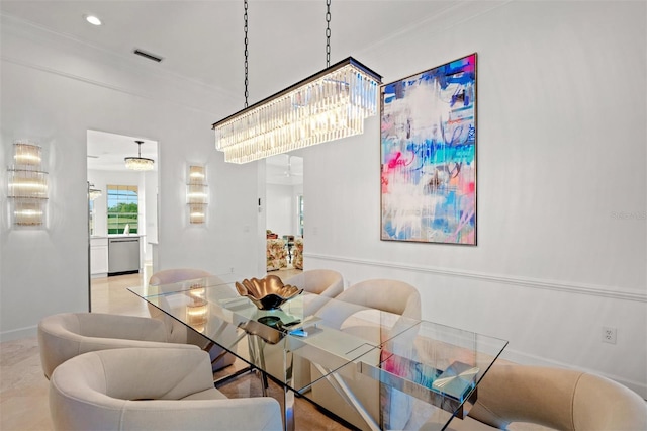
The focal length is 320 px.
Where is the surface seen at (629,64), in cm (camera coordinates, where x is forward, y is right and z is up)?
(222, 210, 104)

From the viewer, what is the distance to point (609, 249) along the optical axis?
7.55 ft

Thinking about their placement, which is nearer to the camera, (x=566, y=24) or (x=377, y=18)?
(x=566, y=24)

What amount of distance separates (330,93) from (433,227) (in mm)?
1839

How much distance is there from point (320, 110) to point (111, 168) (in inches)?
378

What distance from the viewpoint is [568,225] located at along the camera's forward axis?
2.46 meters

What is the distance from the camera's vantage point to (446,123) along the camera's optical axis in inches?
120

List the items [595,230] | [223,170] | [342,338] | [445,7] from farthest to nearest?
1. [223,170]
2. [445,7]
3. [595,230]
4. [342,338]

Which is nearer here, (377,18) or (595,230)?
(595,230)

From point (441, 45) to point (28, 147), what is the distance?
4288 millimetres

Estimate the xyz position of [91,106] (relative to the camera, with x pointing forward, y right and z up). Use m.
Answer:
(3.76, -2.70, 1.26)

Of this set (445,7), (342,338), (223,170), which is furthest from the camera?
(223,170)

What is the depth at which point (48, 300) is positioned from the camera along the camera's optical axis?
11.3 ft

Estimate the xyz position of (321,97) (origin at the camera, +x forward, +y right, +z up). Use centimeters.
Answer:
(194, -1, 71)

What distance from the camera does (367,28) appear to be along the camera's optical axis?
10.8 ft

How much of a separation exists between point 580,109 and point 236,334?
287cm

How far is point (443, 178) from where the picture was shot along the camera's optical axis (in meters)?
3.08

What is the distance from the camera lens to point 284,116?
7.21 feet

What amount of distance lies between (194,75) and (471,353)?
4530 mm

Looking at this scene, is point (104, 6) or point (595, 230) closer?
point (595, 230)

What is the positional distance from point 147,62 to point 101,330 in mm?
3476

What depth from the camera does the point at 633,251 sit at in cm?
221

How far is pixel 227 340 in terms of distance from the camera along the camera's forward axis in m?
1.77
